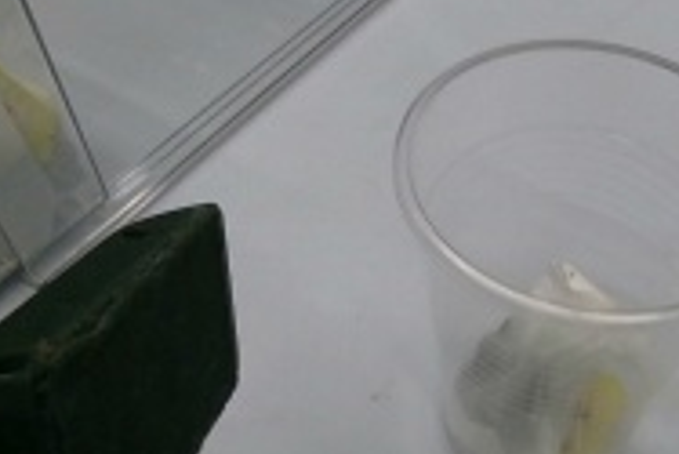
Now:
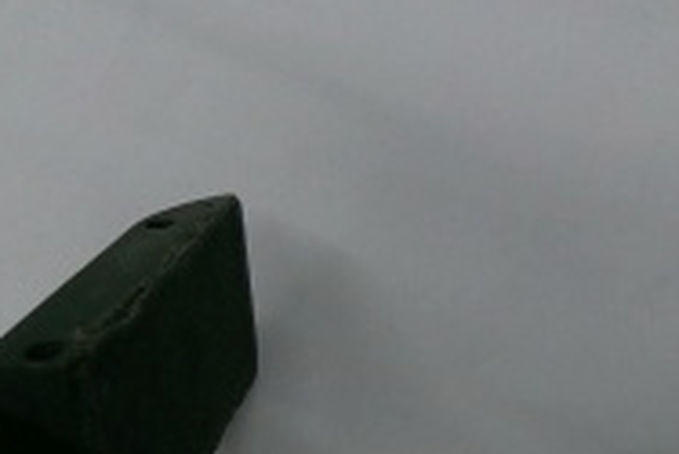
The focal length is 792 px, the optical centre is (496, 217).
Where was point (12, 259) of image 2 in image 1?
out of view
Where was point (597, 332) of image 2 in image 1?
out of view
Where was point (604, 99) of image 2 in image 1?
out of view
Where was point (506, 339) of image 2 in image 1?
out of view
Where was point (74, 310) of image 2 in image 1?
on the gripper
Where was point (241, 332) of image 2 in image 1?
on the gripper
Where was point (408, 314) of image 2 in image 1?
out of view
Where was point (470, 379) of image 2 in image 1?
out of view
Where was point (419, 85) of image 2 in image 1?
out of view
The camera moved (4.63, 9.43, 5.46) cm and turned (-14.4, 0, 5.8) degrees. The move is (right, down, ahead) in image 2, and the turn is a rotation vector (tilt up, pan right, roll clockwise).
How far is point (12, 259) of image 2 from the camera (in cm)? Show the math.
Same point in image 1: out of view, so can't triangulate
Depth by eye: about 10.9 cm
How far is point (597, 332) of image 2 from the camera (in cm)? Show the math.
Same point in image 1: out of view, so can't triangulate
Depth by eye: about 10.5 cm
